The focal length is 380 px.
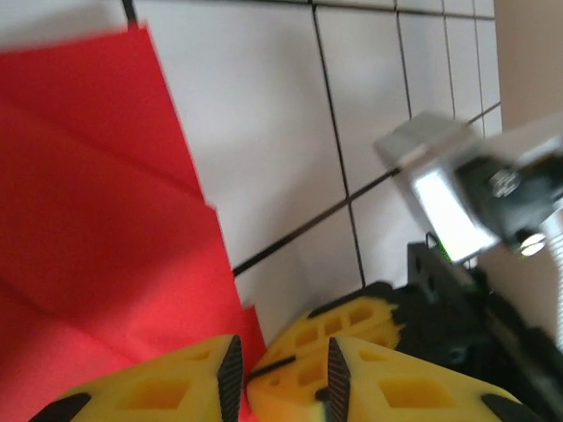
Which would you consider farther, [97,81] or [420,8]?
[420,8]

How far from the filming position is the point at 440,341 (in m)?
0.119

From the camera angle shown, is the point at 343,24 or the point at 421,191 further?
the point at 343,24

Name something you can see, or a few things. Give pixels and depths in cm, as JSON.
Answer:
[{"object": "paper", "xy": [70, 222], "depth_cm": 10.1}, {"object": "pale grey block", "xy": [445, 193], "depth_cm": 10.7}]

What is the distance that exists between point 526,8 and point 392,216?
42.7cm

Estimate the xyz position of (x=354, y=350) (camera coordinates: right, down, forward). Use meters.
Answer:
(0.015, 0.029, 0.080)

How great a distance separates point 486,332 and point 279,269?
0.082 metres

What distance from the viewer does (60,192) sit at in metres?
0.099

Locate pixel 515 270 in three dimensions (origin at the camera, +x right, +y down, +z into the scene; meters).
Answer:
(0.079, 0.020, 0.128)

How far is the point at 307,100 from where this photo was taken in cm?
18.1

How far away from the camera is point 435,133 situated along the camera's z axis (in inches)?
4.50

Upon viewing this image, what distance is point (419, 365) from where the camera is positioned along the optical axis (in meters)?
0.073

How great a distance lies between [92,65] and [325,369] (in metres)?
0.123

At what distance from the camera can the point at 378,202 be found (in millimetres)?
235

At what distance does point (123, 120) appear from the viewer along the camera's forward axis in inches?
4.40

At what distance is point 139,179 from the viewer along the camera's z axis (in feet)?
0.378

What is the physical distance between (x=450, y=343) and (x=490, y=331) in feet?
0.048

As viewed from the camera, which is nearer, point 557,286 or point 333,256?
point 557,286
